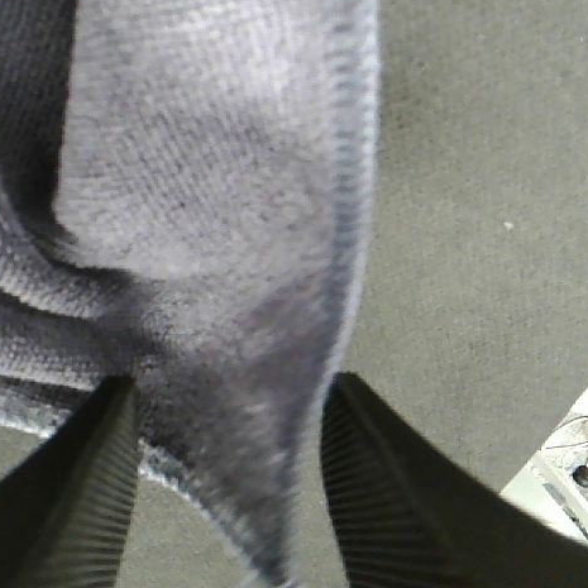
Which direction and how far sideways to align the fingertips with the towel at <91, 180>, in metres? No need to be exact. left by 0.02m
